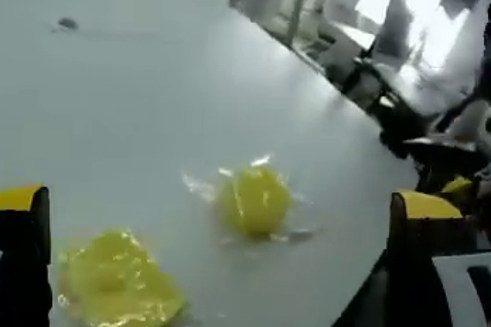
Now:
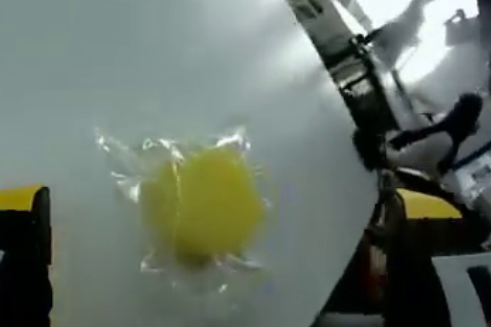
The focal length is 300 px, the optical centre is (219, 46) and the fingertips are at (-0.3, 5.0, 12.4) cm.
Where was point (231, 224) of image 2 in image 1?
[273, 209]
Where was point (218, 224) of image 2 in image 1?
[264, 211]
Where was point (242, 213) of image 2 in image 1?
[279, 201]
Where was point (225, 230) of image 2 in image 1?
[270, 213]
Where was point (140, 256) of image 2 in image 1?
[224, 241]
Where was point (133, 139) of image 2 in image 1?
[207, 176]
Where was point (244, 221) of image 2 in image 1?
[282, 206]
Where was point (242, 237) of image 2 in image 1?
[283, 216]
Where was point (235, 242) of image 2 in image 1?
[279, 220]
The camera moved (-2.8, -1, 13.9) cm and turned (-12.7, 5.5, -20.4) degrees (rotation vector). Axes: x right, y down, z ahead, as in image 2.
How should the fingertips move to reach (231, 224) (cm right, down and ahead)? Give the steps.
In image 1: (273, 209)
Lens distortion: significant, but it mostly cancels in the depth
With the camera's turn undone = (273, 209) rotated by (12.7, -5.5, 20.4) degrees = (197, 134)
Shift in y = 134 - 224 = -90 px
Pixels from centre = 134 - 46 = 88 px
Depth = (focal length * move down - pixels from centre * move ahead) / shift = (300 * (-1) - 88 * 13.9) / (-90) = (-300 - 1223.2) / (-90) = -1523.2 / (-90) = 16.9 cm
Right of the camera: about 0.7 cm
Down from the camera: about 11.4 cm
Offset = (right, down, depth) - fingertips = (0.7, 11.4, 16.9) - (-0.3, 5.0, 12.4) = (1.0, 6.4, 4.5) cm
If I closed now, would that point be between the fingertips? no
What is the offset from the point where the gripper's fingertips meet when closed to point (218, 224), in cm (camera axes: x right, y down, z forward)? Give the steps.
In image 1: (264, 211)
Lens distortion: significant, but it mostly cancels in the depth
With the camera's turn undone = (264, 211) rotated by (12.7, -5.5, 20.4) degrees = (189, 134)
Shift in y = 134 - 224 = -90 px
Pixels from centre = 134 - 46 = 88 px
Depth = (focal length * move down - pixels from centre * move ahead) / shift = (300 * (-1) - 88 * 13.9) / (-90) = (-300 - 1223.2) / (-90) = -1523.2 / (-90) = 16.9 cm
Right of the camera: about -0.1 cm
Down from the camera: about 11.4 cm
Offset = (right, down, depth) - fingertips = (-0.1, 11.4, 16.9) - (-0.3, 5.0, 12.4) = (0.2, 6.4, 4.5) cm
If I closed now, would that point be between the fingertips? no
